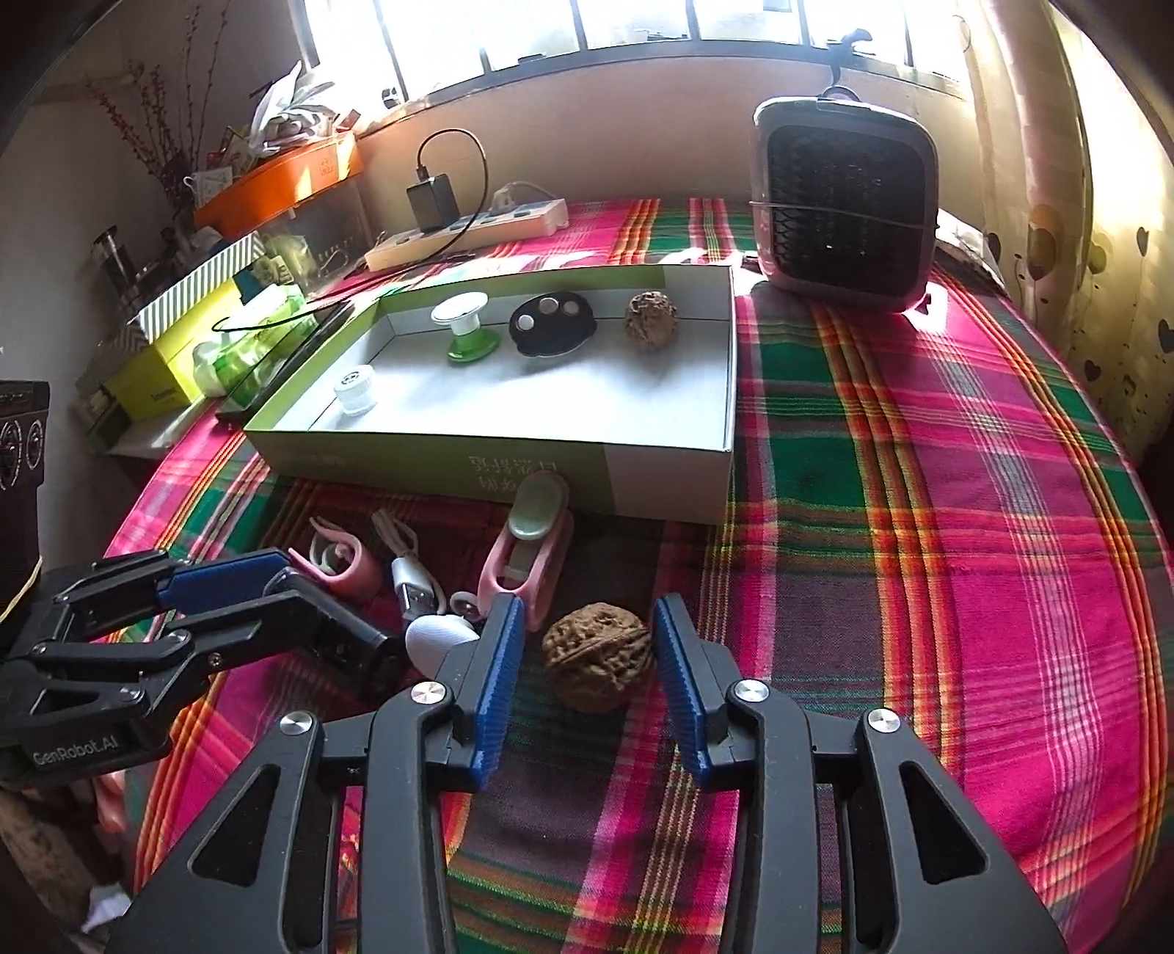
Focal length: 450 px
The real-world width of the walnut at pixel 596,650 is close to 3 centimetres.
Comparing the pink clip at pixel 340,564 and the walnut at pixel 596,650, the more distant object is the pink clip.
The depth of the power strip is 40 centimetres.
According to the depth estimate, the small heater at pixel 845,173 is 17 centimetres from the camera.
